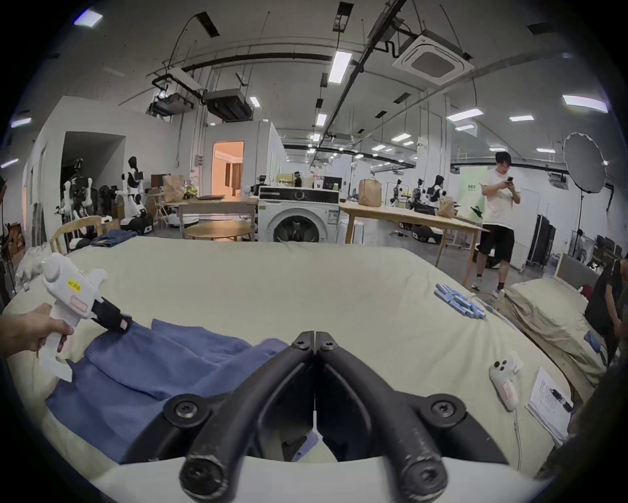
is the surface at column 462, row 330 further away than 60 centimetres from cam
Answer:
No.
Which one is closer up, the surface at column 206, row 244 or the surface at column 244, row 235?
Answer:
The surface at column 206, row 244.
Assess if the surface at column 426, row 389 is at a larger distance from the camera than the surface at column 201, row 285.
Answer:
No.
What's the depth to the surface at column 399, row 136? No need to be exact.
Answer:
Approximately 587 centimetres.
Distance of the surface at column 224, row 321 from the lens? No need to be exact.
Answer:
Approximately 35 centimetres.
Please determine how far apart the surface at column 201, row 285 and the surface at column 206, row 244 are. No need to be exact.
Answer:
Approximately 44 centimetres.
